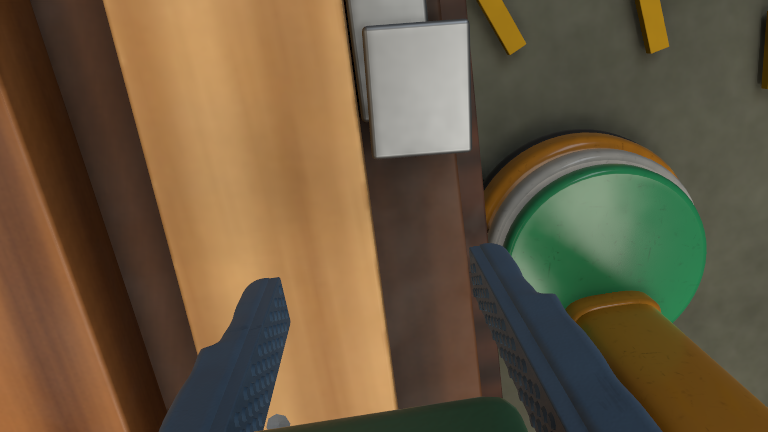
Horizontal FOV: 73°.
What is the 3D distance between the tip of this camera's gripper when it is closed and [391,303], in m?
0.080

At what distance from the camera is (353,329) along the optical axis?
0.712 feet

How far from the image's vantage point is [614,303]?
0.871 metres

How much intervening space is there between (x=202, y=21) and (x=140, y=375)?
0.158 metres

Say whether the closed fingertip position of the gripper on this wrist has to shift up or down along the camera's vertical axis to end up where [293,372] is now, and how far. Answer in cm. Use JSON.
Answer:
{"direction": "down", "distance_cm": 4.4}

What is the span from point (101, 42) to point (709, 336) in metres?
1.322

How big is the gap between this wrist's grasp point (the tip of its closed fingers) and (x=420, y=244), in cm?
7.2

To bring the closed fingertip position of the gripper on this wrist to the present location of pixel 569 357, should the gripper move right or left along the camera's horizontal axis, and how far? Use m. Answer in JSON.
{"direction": "right", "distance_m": 0.038}

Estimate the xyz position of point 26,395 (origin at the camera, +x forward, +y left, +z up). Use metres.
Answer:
(0.212, 0.145, -0.073)

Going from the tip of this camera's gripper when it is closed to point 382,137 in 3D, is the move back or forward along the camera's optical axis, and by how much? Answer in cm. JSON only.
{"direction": "forward", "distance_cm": 3.6}

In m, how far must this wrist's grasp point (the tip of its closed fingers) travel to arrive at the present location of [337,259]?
0.043

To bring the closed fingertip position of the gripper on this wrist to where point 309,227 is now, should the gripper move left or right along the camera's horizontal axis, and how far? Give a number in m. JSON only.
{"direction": "left", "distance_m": 0.027}

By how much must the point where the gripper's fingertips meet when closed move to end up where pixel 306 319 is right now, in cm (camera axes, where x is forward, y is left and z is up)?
(4.7, 3.0, -2.0)

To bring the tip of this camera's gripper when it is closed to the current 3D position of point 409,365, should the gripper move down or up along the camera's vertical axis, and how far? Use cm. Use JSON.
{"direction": "down", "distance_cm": 5.1}

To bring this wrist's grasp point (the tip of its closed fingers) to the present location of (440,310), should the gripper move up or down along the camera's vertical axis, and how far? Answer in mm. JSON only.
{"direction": "down", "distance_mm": 23}

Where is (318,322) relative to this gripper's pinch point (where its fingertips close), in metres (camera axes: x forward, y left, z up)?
(0.048, 0.025, -0.022)

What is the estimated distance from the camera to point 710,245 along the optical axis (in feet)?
3.612

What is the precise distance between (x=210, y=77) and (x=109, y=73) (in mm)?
55

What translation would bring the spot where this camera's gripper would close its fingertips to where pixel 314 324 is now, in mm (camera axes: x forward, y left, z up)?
(48, 27, -23)

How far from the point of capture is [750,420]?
59.8cm
